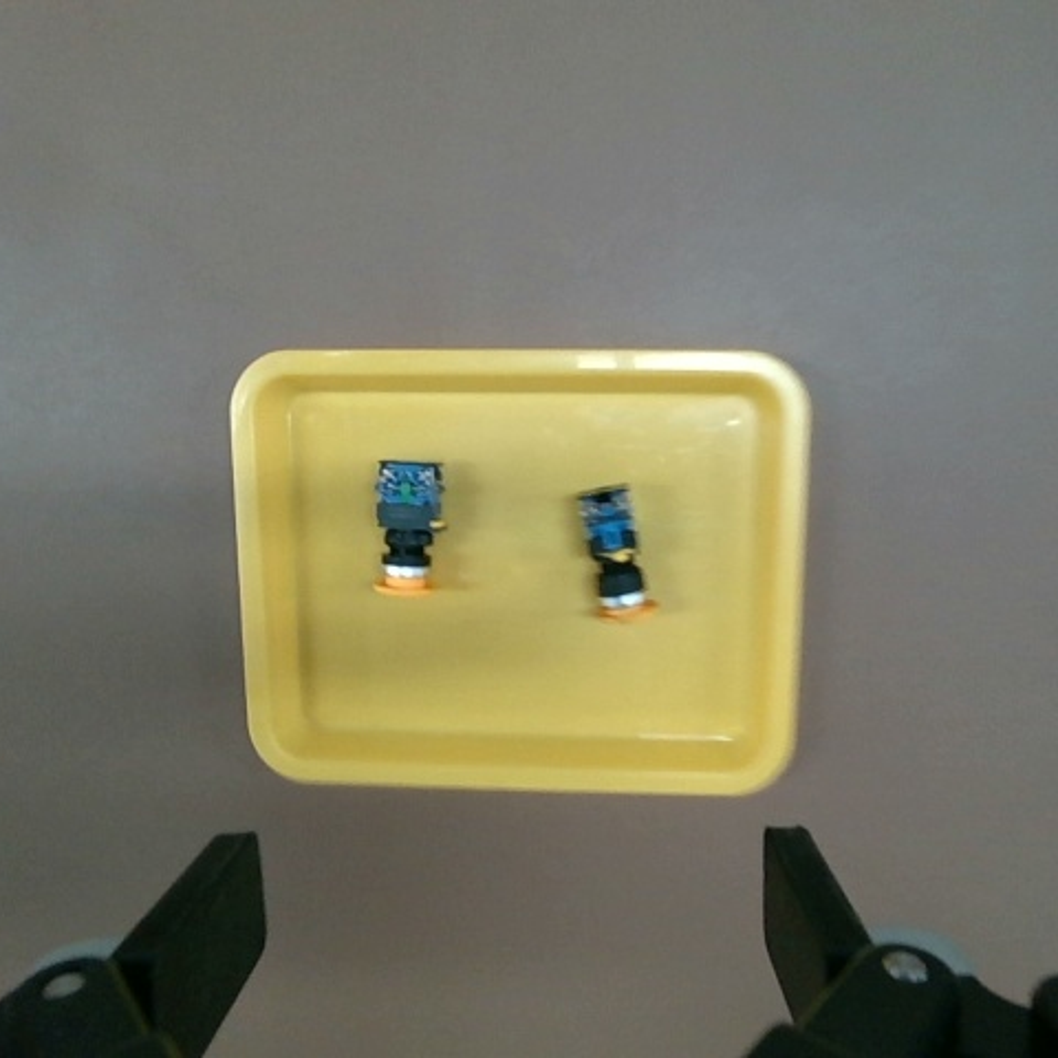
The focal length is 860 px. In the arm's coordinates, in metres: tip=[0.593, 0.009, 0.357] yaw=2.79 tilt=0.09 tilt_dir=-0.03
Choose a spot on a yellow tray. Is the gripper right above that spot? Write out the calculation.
Yellow tray: at (521, 752)
Going straight down, the gripper lands at: (593, 554)
Error right in the image ≈ -0.047 m
Error up in the image ≈ -0.130 m
Image right, in the arm's axes = (cos(yaw), sin(yaw)) = (cos(2.79), sin(2.79)) = (-0.939, 0.344)
Image up, in the arm's axes = (-sin(yaw), cos(yaw)) = (-0.344, -0.939)
Move = error right * image right + error up * image up = -0.047 * (-0.939, 0.344) + (-0.130) * (-0.344, -0.939) = (0.089, 0.106) m
New position = tip + move = (0.593, 0.009) + (0.089, 0.106) = (0.682, 0.115) m
Distance to move = sqrt(0.089^2 + 0.106^2) = 0.138 m
Lined up (within 0.02 m)? 0.138 >= 0.02, so no
